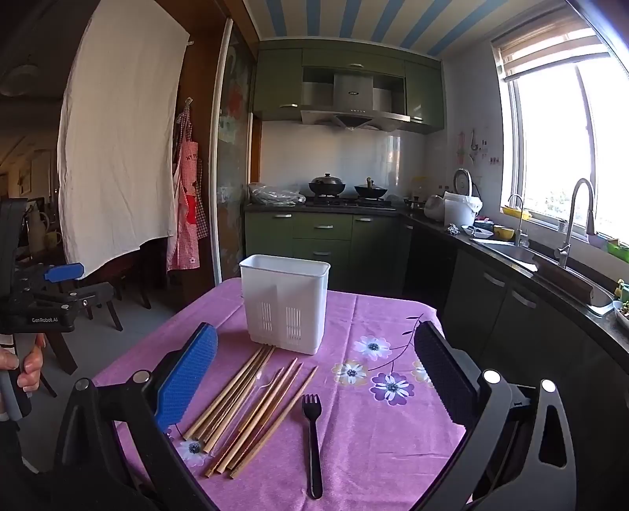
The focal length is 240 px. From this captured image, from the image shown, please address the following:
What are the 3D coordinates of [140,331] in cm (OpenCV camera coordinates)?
(-127.3, 53.5, 140.5)

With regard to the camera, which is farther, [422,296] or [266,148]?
[266,148]

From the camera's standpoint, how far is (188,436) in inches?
8.53

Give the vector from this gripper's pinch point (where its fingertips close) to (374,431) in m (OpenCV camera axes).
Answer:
(0.081, 0.189, 0.123)

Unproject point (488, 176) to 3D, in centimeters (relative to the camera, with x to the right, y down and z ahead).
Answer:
(129.2, -60.7, 135.6)

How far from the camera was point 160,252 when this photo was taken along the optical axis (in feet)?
6.589

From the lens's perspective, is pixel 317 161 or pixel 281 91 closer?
pixel 281 91

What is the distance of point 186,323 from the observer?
1.533ft

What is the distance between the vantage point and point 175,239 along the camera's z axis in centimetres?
124.1

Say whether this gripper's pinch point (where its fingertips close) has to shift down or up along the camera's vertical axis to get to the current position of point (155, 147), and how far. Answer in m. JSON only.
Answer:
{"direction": "up", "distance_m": 0.662}

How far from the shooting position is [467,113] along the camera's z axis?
4.744ft

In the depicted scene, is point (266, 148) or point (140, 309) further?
point (266, 148)

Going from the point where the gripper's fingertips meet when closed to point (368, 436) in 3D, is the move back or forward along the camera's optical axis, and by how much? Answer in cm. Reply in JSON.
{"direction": "forward", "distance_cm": 11.5}

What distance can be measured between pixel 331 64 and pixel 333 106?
1.482 feet

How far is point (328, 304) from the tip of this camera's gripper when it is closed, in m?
0.468

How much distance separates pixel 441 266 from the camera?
1.197 metres

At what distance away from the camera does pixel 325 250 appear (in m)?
1.975

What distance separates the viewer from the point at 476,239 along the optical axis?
103.2 centimetres

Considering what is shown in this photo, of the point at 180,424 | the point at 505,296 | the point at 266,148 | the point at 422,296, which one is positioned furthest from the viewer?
the point at 266,148

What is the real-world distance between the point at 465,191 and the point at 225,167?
168.7 cm

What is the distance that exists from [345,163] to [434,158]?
2.971ft

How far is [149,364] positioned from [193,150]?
1262 mm

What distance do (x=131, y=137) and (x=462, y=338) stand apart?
185.1 centimetres

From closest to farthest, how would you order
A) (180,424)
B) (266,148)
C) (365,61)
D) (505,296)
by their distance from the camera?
(180,424)
(505,296)
(365,61)
(266,148)

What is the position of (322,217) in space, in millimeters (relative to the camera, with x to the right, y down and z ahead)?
(83, -326, 1891)

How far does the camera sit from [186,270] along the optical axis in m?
1.433

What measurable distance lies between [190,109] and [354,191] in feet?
5.446
